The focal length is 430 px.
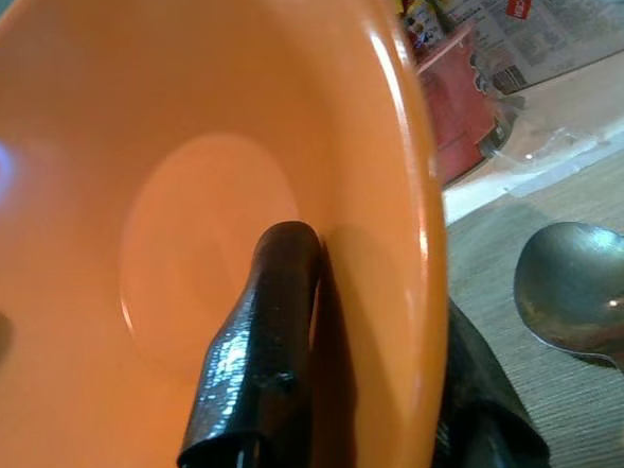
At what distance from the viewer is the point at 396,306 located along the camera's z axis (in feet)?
0.205

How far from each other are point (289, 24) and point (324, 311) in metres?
0.063

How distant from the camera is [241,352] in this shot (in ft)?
0.205

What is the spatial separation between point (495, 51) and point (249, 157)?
335mm

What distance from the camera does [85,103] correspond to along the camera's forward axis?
169 mm

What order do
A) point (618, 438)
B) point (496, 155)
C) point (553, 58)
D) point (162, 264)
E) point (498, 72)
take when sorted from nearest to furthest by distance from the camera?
point (618, 438)
point (162, 264)
point (496, 155)
point (553, 58)
point (498, 72)

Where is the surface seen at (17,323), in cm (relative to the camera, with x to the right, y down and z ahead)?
(-11.7, 3.5, 16.6)

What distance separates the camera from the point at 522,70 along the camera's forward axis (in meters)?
0.375

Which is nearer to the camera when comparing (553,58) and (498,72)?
(553,58)

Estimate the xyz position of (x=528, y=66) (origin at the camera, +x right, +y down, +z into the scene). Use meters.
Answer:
(0.185, -0.143, 0.367)

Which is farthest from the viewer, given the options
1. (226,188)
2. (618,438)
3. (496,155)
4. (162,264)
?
(496,155)

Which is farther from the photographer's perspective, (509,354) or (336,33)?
(509,354)

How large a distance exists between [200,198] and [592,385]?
132 mm

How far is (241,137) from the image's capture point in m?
0.135

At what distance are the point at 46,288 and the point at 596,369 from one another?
196 millimetres

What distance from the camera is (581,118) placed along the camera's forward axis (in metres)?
0.267

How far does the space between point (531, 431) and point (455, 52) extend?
0.277m

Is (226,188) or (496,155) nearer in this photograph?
(226,188)

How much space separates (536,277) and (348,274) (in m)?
0.104

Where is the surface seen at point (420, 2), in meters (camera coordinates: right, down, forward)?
(0.100, -0.215, 0.397)

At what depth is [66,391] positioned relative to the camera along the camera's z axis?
156mm

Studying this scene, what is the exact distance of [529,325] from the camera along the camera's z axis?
138mm

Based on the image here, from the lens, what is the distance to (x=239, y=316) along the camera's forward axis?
0.224 feet
